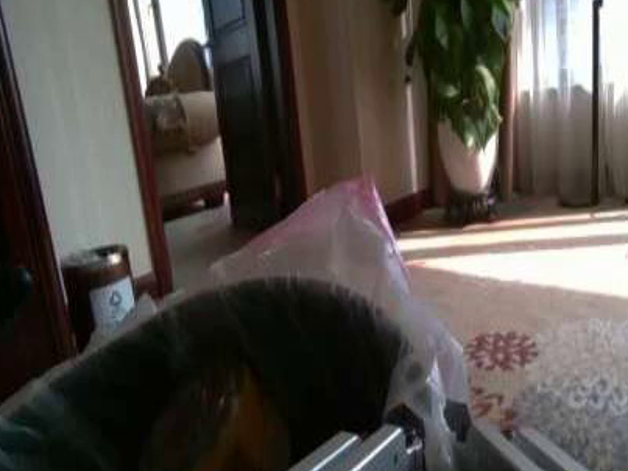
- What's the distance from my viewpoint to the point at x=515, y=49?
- Depth: 286.9 cm.
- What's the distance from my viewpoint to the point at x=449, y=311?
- Depth: 169.6 cm.
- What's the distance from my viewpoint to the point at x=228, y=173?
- Depth: 353.6 cm.
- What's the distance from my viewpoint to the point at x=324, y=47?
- Depth: 276.9 cm.
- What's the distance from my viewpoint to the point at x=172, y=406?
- Depth: 23.2 cm.
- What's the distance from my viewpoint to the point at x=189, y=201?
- Depth: 420.1 cm.
